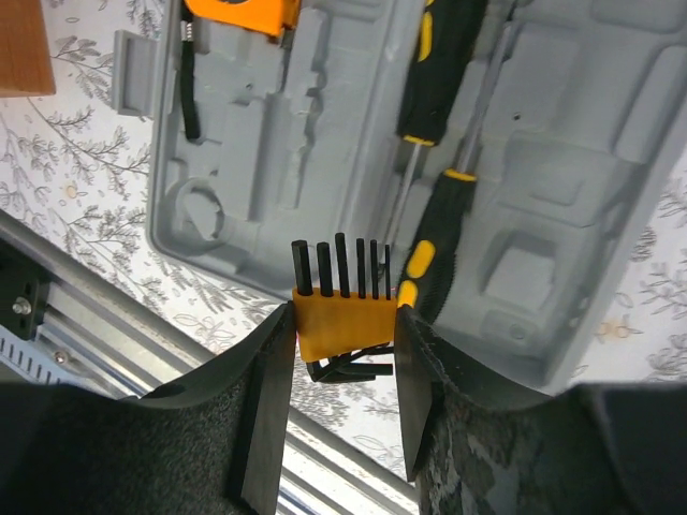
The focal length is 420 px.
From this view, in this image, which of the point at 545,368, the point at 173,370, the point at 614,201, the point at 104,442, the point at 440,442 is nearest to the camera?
the point at 104,442

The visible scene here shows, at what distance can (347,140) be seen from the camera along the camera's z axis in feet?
0.721

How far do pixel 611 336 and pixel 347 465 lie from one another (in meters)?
0.182

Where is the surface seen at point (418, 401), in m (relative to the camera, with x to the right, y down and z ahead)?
(0.015, 0.030, 0.091)

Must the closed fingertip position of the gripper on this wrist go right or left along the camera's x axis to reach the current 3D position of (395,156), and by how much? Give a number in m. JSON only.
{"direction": "right", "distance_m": 0.024}

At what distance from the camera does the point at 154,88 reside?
0.227 m

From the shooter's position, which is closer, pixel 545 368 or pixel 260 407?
pixel 260 407

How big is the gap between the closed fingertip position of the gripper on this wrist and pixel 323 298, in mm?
15

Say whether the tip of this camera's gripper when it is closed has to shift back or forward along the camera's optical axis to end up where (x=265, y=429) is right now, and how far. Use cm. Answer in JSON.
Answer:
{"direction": "back", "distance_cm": 6.2}

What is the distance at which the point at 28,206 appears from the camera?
318mm

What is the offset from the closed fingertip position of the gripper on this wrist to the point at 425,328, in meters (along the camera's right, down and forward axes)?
(0.023, 0.000, -0.032)

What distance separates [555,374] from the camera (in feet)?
0.654

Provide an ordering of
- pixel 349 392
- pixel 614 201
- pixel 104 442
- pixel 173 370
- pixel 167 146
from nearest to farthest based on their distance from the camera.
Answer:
1. pixel 104 442
2. pixel 614 201
3. pixel 167 146
4. pixel 349 392
5. pixel 173 370

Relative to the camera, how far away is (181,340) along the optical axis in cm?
30.2

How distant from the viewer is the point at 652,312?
0.658ft

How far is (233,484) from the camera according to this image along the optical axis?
6.7cm

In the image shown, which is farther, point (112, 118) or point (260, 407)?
point (112, 118)

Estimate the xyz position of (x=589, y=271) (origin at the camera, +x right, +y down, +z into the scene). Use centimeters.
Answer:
(11.2, 0.4, 19.2)

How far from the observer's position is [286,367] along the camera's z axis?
0.387ft

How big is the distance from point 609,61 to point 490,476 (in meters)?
0.185

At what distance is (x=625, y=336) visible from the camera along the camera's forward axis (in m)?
0.207

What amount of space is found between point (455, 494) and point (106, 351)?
336mm

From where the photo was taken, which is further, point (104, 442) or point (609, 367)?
point (609, 367)

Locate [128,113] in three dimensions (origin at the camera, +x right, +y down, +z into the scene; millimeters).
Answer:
(-118, -80, 223)

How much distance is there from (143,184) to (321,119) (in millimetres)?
138

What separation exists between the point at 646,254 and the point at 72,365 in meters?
0.410

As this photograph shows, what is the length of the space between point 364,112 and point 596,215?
4.59 inches
